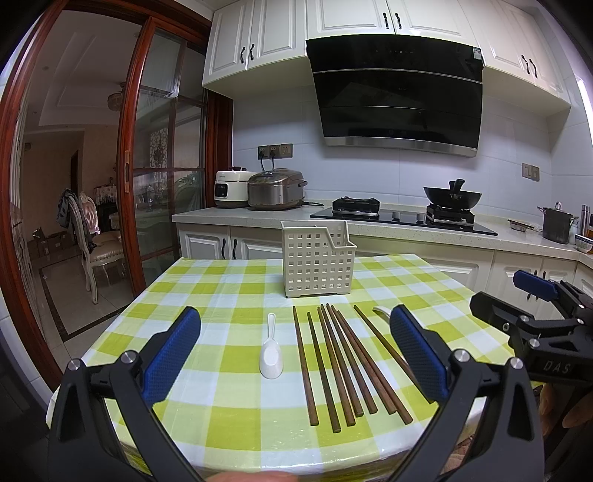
Query: I need to know: is the point at (491, 210) nearer the camera than the point at (368, 391) is? True or false?
Result: False.
Query: I need to know: is the point at (346, 297) nearer the camera than the point at (195, 220) is? True or false?
Result: True.
Query: I need to know: is the point at (337, 129) nearer the camera than the point at (196, 147) is? True or false?
Result: True.
Query: Let me know the depth of the point at (247, 205).
Result: 1.328 meters.
